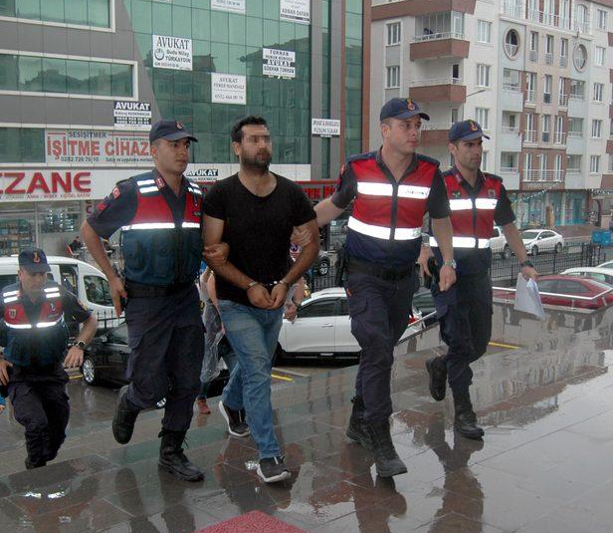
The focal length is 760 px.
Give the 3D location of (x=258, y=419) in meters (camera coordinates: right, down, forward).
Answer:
(-0.27, 0.87, 4.28)

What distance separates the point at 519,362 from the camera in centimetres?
745

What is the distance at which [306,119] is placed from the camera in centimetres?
4172

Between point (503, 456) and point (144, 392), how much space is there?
7.11 ft

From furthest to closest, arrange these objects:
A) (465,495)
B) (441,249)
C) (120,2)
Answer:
(120,2) > (441,249) > (465,495)

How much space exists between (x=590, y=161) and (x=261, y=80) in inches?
1325

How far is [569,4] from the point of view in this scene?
58135 millimetres

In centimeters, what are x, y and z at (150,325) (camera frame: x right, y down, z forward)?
(-88, 33, 426)

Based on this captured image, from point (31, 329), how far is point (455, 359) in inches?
129

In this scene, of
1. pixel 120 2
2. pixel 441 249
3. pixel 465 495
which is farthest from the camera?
pixel 120 2

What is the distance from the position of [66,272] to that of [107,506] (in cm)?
1420

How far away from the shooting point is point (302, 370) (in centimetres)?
1465

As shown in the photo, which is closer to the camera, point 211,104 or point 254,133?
point 254,133

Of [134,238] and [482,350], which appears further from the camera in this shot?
[482,350]

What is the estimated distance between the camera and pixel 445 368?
5.57 m

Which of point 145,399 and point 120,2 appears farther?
point 120,2

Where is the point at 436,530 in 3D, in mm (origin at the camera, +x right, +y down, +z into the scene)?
(618, 1255, 3615)

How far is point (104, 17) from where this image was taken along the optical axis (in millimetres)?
34571

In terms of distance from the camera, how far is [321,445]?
486 cm

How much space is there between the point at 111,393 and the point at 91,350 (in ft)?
2.89

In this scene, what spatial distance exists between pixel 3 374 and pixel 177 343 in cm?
206

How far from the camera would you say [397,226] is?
177 inches

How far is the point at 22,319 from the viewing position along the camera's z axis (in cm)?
596
